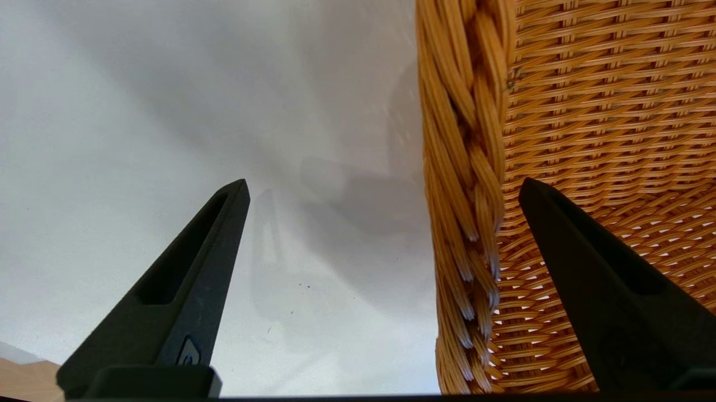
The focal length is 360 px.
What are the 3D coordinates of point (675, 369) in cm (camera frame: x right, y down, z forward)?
(5.3, 2.8, 6.1)

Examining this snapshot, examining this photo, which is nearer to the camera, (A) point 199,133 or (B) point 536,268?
(A) point 199,133

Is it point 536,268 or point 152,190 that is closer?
point 152,190

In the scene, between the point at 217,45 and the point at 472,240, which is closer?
the point at 472,240

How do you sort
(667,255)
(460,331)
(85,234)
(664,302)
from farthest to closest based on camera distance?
(667,255), (85,234), (460,331), (664,302)

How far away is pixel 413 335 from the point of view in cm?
22.7

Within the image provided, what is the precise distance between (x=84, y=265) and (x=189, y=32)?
0.11 metres

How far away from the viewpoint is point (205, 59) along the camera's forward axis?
126 mm

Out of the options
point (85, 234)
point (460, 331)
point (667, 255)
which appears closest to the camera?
point (460, 331)

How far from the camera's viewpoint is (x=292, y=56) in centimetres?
13.3

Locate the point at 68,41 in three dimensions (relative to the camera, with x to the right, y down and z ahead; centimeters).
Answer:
(-9.4, -5.3, 11.5)

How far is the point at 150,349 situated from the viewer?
0.203 feet

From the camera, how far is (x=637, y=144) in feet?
0.55

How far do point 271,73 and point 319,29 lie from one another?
0.078ft

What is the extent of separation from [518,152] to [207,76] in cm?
12.9

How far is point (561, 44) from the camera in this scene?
136 millimetres

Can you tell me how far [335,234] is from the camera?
0.18 metres

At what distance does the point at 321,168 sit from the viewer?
0.516 ft

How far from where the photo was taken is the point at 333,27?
0.13 meters

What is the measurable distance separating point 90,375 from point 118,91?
103 mm

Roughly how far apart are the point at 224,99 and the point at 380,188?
0.251 feet

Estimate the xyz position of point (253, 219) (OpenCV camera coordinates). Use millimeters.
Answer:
(-49, 6, 161)

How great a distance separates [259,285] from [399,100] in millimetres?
111
